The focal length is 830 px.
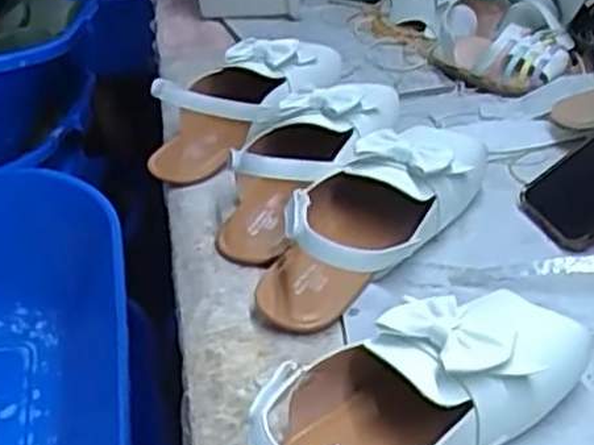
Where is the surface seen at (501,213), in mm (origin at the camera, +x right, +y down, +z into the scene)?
(148, -6, 591)

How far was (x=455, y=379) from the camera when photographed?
1.257 ft

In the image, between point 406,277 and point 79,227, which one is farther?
point 79,227

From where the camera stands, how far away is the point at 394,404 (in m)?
0.432

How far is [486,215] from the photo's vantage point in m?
0.591

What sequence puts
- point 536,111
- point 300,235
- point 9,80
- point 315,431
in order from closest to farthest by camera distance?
1. point 315,431
2. point 300,235
3. point 536,111
4. point 9,80

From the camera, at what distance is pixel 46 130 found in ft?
3.654

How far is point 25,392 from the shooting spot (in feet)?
3.007

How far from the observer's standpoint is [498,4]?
0.768 m

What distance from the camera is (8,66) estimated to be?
89.3 centimetres

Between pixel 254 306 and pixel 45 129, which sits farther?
pixel 45 129

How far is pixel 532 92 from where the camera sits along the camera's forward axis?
0.708 meters

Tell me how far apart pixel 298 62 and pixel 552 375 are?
15.08 inches

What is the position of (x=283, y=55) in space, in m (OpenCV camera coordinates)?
(-0.011, -0.137, 0.687)

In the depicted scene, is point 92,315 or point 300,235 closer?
point 300,235

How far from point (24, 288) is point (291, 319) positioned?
1.802ft

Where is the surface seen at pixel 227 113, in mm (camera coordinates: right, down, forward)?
(-54, -85, 652)

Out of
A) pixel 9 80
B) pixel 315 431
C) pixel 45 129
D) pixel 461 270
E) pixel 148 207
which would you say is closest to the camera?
pixel 315 431

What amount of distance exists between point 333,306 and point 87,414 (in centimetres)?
46.5

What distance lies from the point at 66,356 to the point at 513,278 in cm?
60.2

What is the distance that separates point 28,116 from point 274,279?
2.012 ft

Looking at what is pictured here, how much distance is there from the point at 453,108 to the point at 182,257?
29.2 centimetres

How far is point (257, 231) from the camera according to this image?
23.07 inches
